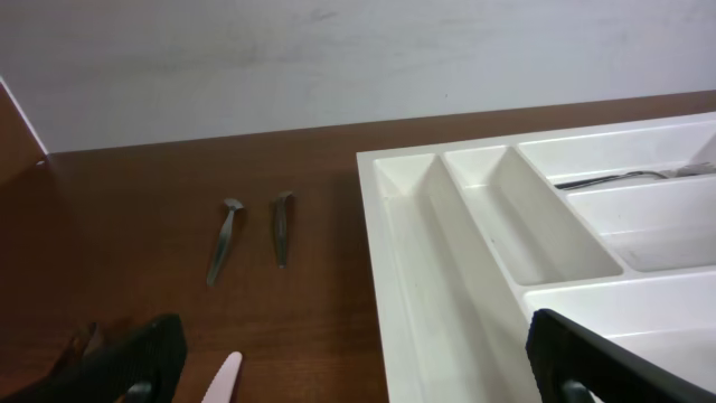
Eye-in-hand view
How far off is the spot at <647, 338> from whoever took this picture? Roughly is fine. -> approx. 26 cm
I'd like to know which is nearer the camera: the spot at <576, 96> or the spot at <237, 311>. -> the spot at <237, 311>
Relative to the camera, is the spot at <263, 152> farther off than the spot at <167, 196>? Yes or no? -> yes
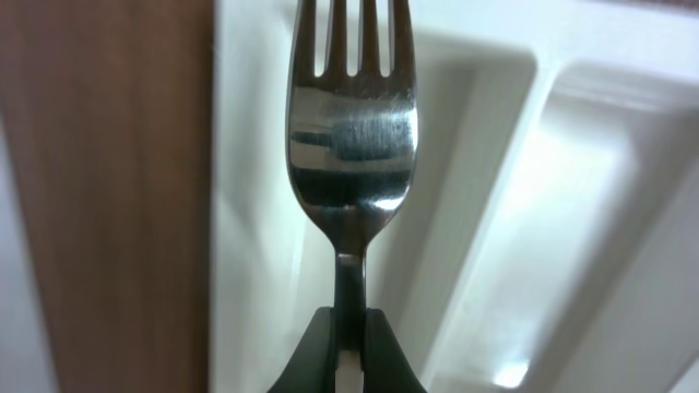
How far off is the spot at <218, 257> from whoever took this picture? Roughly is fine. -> approx. 18 cm
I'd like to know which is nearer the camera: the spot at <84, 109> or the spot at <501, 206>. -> the spot at <501, 206>
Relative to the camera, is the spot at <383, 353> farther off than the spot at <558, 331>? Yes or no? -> no
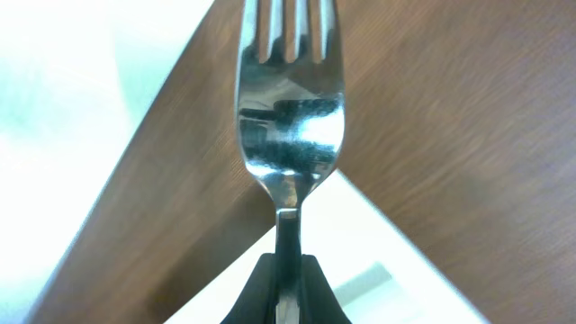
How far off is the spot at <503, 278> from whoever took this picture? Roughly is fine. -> approx. 22 cm
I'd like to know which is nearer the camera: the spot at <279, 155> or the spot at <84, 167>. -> the spot at <279, 155>
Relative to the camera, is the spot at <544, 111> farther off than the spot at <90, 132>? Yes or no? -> no
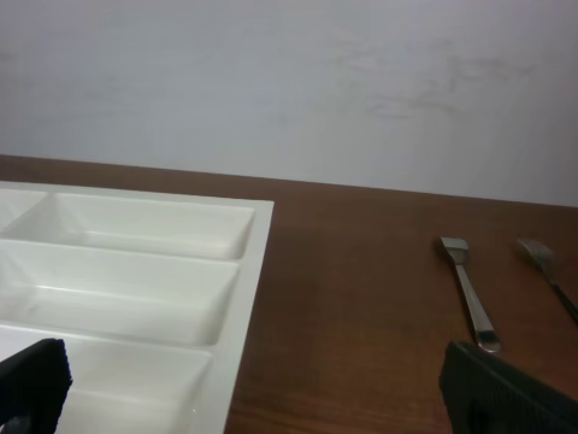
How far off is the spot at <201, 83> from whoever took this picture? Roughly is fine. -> approx. 58 cm
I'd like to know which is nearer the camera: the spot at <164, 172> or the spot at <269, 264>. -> the spot at <269, 264>
